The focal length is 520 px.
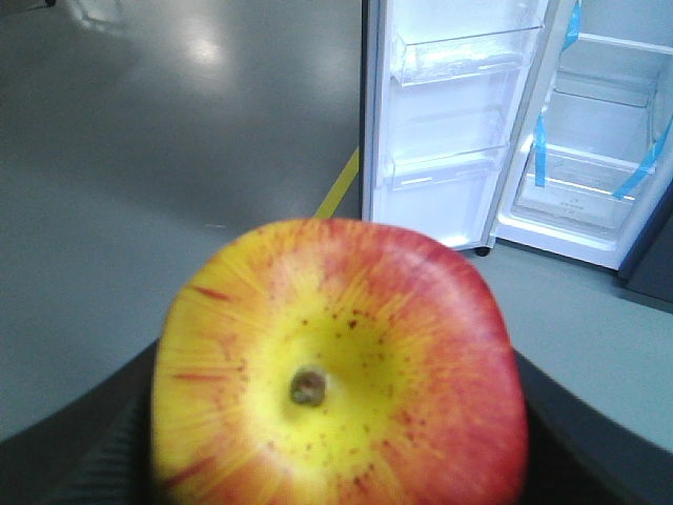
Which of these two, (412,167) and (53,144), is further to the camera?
(53,144)

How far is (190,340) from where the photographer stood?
3.40 inches

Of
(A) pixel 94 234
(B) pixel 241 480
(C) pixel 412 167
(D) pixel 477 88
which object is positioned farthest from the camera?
(A) pixel 94 234

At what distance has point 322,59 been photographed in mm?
2431

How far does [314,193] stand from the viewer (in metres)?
1.814

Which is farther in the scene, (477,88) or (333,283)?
(477,88)

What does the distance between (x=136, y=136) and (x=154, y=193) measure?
1.216 ft

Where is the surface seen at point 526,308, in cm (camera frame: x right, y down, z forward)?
(53.8, 20.7, 146.4)

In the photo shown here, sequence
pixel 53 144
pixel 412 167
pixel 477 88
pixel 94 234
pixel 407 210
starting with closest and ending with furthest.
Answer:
pixel 477 88, pixel 412 167, pixel 407 210, pixel 94 234, pixel 53 144

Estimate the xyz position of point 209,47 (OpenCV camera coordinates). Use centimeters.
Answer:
(-61.0, -91.6, 254.5)

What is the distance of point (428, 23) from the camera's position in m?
0.995

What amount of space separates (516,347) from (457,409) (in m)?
1.386

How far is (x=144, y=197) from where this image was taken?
1831 mm

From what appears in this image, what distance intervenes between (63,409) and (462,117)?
117.2cm

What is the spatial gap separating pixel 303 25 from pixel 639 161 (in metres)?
1.818

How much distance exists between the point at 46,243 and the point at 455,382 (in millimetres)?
1872

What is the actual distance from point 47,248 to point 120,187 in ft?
1.060

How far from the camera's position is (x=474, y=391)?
0.084 metres

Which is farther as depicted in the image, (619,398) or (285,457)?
(619,398)

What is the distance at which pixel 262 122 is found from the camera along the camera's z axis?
6.931 ft

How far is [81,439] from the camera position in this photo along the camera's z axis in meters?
0.074

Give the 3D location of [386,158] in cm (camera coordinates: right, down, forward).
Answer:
(11.8, -17.7, 119.1)

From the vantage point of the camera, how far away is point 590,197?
1436 mm
